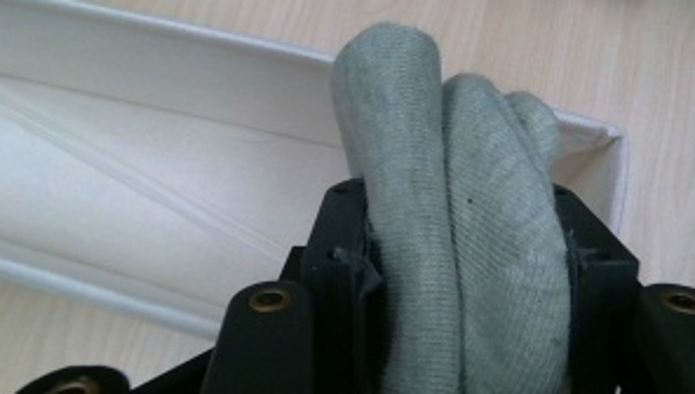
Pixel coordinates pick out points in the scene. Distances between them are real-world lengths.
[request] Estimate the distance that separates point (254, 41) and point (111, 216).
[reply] Just about 154 millimetres.
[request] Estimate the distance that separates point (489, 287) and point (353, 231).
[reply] Just about 24 millimetres.
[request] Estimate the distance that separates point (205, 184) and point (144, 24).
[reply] Just about 103 millimetres.
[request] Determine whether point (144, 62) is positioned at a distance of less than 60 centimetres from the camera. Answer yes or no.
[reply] Yes.
